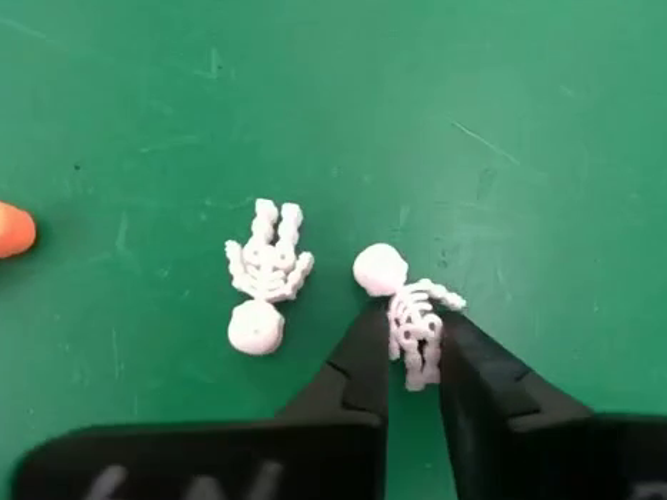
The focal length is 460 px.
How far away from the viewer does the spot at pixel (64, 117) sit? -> 120 millimetres
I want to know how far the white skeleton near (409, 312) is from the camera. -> 105 millimetres
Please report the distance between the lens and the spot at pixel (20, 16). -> 124 millimetres
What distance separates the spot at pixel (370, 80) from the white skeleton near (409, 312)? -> 60 millimetres
